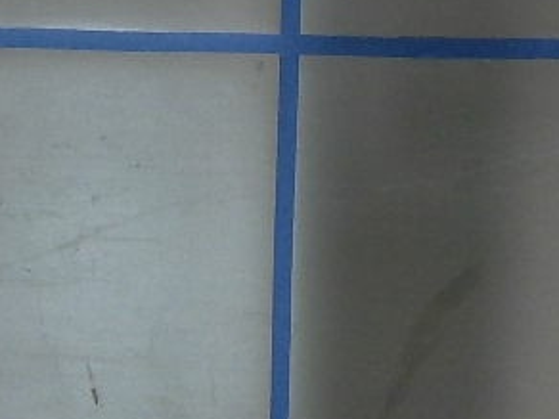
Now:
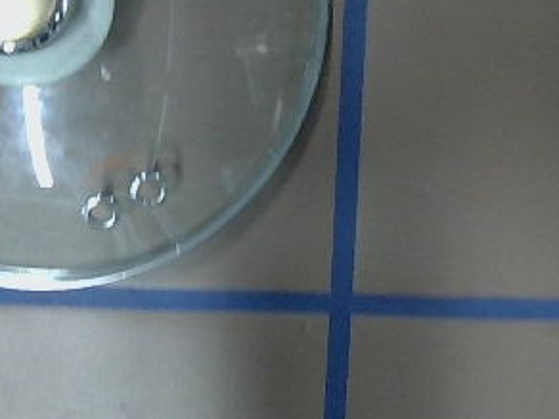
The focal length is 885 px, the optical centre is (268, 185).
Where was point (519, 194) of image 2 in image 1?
out of view
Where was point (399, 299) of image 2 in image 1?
[341, 40]
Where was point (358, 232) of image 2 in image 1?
out of view
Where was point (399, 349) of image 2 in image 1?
[342, 86]
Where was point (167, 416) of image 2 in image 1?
[141, 147]
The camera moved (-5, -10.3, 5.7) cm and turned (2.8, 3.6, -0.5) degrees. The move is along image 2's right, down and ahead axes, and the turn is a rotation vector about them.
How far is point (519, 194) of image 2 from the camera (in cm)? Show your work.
Same point in image 1: out of view, so can't triangulate
Depth ≈ 39.2 cm
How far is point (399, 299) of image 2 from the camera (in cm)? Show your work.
Same point in image 1: (341, 40)
Lens distortion: small
With the camera's turn undone = (341, 40) rotated by (-2.8, -3.6, 0.5) degrees = (286, 85)
Disparity in y = 85 - 299 = -214 px
Pixels from centre = 85 - 185 = -100 px
Depth = (focal length * move down - pixels from centre * move ahead) / disparity = (885 * (-10.3) - (-100) * 5.7) / (-214) = (-9115.5 - (-570)) / (-214) = -8545.5 / (-214) = 39.9 cm
